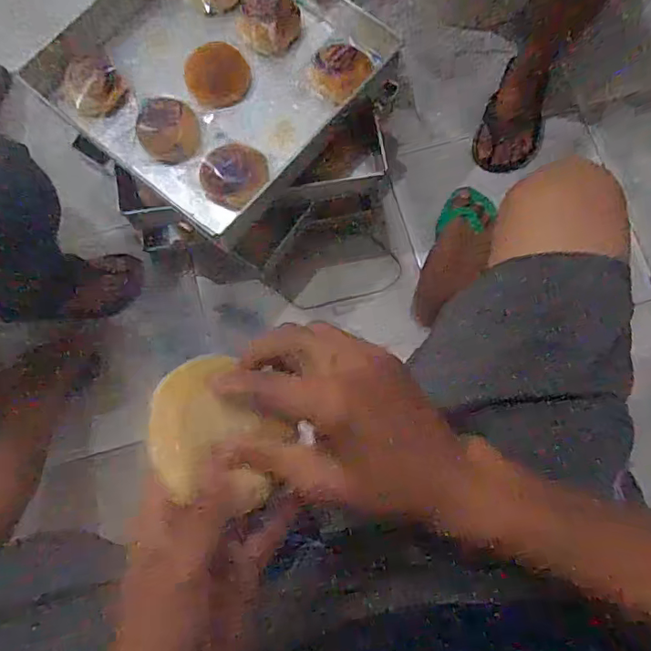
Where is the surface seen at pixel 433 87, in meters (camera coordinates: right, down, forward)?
(0.210, -0.463, 1.009)

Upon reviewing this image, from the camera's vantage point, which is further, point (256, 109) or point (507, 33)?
point (507, 33)

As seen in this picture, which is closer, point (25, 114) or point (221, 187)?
point (221, 187)

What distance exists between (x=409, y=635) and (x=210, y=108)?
0.72 meters

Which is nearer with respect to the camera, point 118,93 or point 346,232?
point 118,93

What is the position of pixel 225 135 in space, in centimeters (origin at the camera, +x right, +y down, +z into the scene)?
(-14.6, -27.7, 75.8)

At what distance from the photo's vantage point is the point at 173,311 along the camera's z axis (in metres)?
0.92

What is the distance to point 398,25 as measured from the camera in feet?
3.37

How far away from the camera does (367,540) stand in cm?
31.1

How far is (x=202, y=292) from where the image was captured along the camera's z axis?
940 mm

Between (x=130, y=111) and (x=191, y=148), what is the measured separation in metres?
0.11

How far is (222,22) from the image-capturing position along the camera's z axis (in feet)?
2.59

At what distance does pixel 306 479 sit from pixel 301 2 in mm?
768

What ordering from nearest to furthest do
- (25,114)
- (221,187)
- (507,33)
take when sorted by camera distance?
1. (221,187)
2. (507,33)
3. (25,114)

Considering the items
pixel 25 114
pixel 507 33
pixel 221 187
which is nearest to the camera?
pixel 221 187

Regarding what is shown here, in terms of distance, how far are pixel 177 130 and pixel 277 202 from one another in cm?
19.8

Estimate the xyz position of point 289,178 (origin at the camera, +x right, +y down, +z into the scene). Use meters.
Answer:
(-0.060, -0.245, 0.864)

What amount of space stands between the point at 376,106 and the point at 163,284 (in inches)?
18.42

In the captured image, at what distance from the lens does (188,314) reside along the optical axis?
92.9cm

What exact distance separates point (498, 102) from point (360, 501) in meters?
0.82

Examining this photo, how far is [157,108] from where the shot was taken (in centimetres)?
73.3

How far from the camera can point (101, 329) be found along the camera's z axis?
87.4 centimetres

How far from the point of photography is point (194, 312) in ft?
3.06
